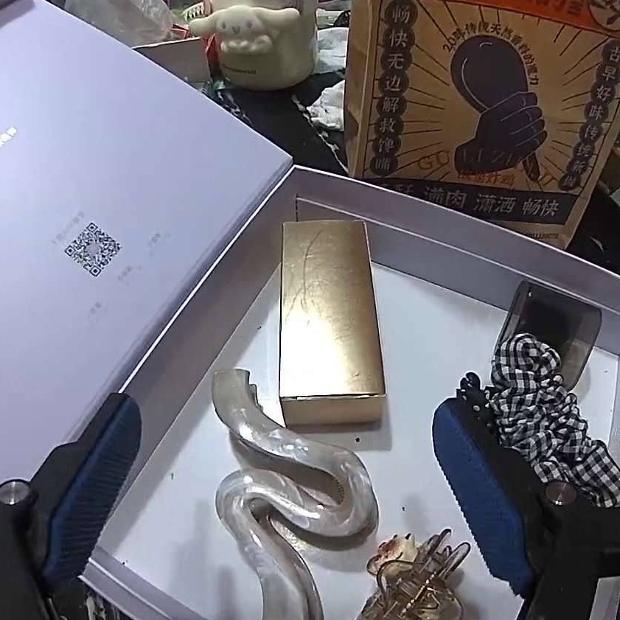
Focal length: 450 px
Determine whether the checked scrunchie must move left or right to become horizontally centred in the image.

left

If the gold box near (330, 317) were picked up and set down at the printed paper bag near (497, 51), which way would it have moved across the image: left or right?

right

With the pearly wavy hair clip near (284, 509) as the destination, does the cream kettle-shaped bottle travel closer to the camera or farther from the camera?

closer

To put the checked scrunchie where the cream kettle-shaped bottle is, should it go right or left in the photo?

left

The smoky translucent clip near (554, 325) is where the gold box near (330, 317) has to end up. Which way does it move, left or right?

right

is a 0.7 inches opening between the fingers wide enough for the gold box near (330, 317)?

no

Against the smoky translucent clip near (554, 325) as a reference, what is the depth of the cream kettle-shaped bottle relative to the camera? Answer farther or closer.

farther

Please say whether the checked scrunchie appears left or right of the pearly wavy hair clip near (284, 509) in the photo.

right

